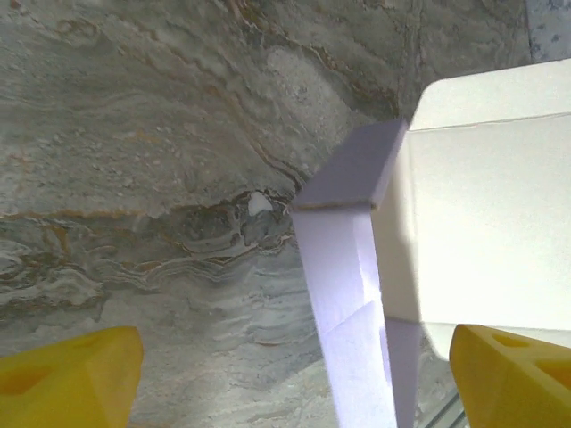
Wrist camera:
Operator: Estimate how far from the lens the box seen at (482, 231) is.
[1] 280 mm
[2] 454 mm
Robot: 1
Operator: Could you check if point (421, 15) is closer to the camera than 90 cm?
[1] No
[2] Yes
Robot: 2
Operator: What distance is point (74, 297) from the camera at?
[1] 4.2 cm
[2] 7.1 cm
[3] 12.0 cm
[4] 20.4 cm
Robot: 4
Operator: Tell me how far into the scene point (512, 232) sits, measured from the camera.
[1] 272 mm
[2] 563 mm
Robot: 1
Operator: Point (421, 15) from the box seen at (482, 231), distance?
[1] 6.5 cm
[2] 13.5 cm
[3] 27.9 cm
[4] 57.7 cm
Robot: 3
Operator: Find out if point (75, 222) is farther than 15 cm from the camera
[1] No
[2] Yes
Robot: 2
